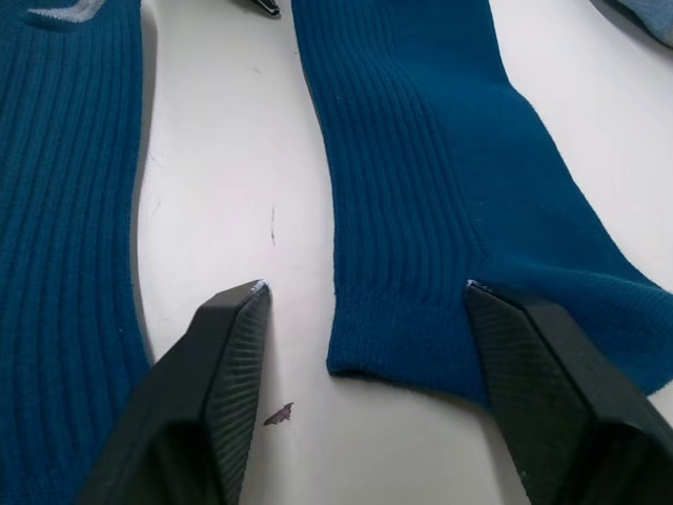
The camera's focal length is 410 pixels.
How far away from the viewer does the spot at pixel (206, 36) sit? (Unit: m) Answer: 0.145 m
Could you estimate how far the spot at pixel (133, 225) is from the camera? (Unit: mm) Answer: 104 mm
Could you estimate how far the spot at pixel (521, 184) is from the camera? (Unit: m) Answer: 0.126 m
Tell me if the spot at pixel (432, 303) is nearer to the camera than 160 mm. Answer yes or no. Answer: yes
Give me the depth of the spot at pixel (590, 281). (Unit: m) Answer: 0.101 m
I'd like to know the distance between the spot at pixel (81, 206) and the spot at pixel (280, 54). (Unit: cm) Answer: 8.6 cm
